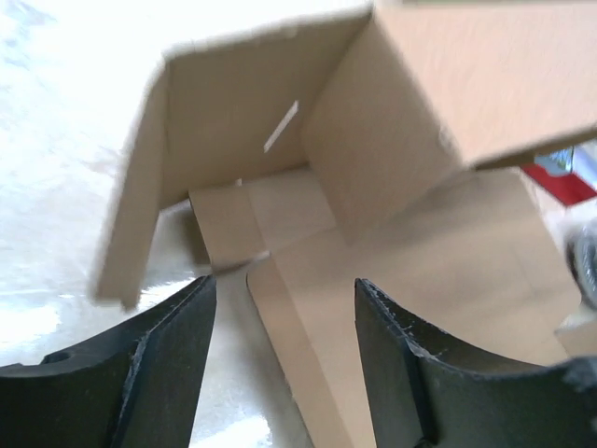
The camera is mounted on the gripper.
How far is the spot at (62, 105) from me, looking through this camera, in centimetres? 24.9 cm
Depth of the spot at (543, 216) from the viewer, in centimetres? 44.3 cm
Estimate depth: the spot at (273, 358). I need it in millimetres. 255 mm
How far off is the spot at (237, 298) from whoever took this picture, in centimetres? 25.8 cm
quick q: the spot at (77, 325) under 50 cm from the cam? yes
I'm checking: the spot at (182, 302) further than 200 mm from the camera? no
